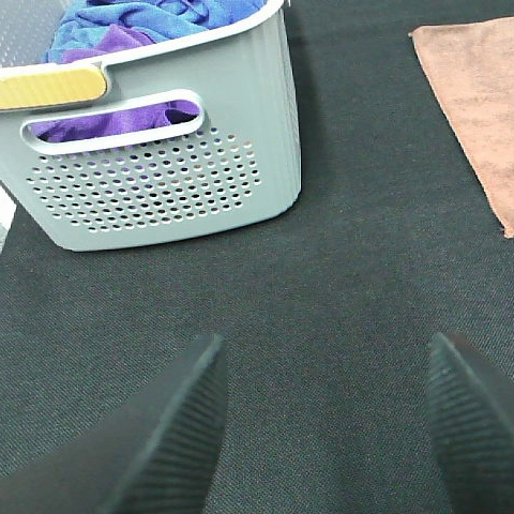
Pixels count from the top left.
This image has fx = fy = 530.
the basket @ 216,171 horizontal side vs hand: Left
range to the basket @ 216,171: 40.8cm
